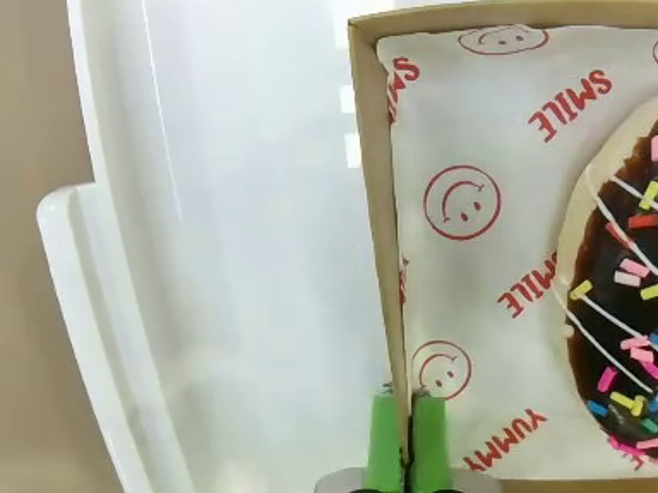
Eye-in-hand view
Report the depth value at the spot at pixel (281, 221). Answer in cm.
14.9 cm.
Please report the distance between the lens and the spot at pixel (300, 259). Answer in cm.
15.1 cm.
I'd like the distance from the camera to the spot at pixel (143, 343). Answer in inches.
5.9 in.
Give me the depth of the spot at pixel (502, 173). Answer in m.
0.139 m.
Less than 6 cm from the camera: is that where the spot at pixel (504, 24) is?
No.
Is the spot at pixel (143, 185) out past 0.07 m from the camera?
Yes.
